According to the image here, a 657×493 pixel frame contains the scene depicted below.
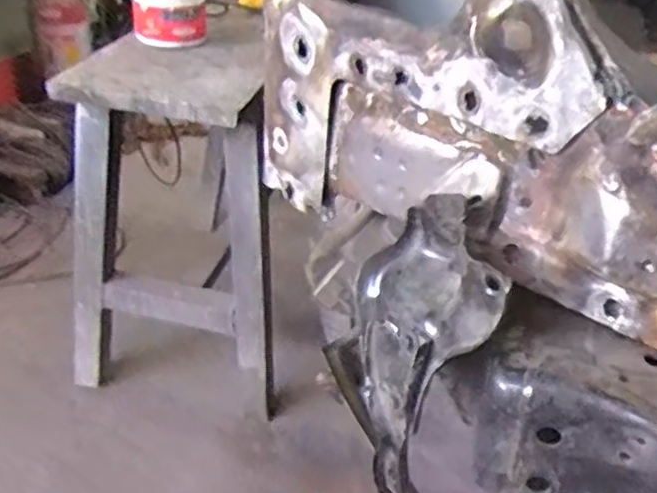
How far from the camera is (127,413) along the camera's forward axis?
125.0cm

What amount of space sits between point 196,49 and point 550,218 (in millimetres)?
872

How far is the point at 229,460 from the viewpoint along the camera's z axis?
3.860ft

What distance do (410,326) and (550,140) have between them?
13.3cm

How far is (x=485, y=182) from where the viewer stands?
402 mm

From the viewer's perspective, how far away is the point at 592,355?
0.39 m

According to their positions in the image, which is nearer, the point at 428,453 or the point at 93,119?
the point at 93,119

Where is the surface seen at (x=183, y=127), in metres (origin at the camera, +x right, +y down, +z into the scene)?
(-0.420, -0.353, 2.111)

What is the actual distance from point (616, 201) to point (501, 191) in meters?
0.08

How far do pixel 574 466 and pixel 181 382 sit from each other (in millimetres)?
1023

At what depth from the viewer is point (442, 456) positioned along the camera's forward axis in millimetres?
1181

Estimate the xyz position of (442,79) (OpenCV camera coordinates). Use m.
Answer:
(0.067, -0.098, 0.398)

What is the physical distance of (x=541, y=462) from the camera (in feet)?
1.30

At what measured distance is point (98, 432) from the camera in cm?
121.9

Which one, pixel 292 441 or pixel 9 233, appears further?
pixel 9 233

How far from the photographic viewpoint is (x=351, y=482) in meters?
1.14

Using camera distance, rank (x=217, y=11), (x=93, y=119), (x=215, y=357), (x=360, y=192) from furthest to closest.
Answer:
(x=215, y=357), (x=217, y=11), (x=93, y=119), (x=360, y=192)

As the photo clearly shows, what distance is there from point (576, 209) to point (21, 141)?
5.574ft

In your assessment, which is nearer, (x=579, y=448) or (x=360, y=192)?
(x=579, y=448)

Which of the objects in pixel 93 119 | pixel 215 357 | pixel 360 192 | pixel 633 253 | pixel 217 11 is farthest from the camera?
pixel 215 357

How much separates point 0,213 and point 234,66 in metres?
0.94

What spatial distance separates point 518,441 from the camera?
1.309 feet

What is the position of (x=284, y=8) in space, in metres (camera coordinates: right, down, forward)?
(-0.029, -0.162, 0.477)
